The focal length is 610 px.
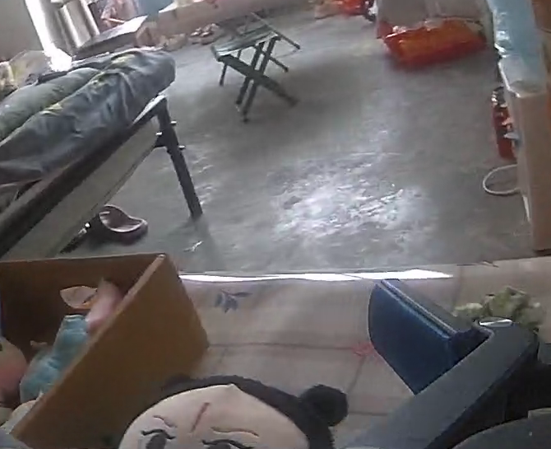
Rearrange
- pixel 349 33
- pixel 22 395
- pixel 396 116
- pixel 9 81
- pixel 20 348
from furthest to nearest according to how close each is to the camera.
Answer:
pixel 349 33
pixel 396 116
pixel 9 81
pixel 20 348
pixel 22 395

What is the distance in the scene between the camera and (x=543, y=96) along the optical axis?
99.7 centimetres

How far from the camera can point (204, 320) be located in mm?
650

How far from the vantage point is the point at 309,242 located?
151.1 cm

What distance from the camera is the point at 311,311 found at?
61.0 centimetres

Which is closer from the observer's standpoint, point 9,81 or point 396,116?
point 9,81

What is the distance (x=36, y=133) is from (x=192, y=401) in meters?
0.883

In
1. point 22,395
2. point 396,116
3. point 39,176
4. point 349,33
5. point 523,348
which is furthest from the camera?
point 349,33

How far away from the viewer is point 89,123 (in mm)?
1240

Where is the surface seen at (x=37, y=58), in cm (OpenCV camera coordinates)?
(-65.0, -44.8, 155.5)

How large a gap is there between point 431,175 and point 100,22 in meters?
2.622

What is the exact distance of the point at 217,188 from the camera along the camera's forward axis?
1944mm

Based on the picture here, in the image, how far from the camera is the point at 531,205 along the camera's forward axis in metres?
1.148

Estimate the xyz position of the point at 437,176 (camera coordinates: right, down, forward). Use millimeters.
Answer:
(430, -117, 1592)

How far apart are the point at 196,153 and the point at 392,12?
1061 mm

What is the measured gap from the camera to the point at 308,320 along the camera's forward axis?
23.55 inches

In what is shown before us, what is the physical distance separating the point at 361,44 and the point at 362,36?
16.3 centimetres

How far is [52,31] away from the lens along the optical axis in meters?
3.123

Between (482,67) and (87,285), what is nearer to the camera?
(87,285)

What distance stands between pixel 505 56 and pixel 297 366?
2.632 feet

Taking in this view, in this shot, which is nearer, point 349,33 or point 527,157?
point 527,157

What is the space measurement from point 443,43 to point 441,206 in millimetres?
1060

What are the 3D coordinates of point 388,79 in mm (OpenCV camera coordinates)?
(445, -546, 2310)
